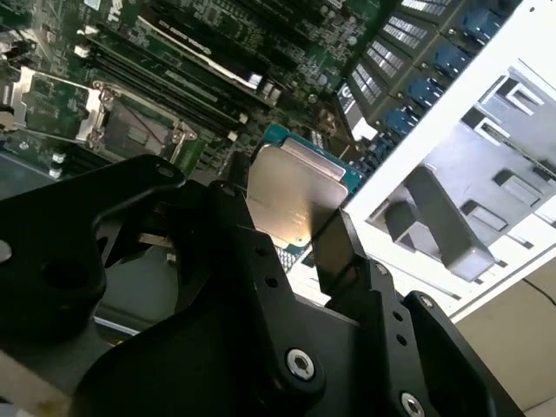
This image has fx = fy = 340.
- the load plate at (52, 103) rearward offset from the point at (93, 301) (centimetres): 26.5
- distant one of the point at (511, 192), the point at (95, 212): point at (511, 192)
- the point at (446, 235) depth estimate (centimetres): 29.3
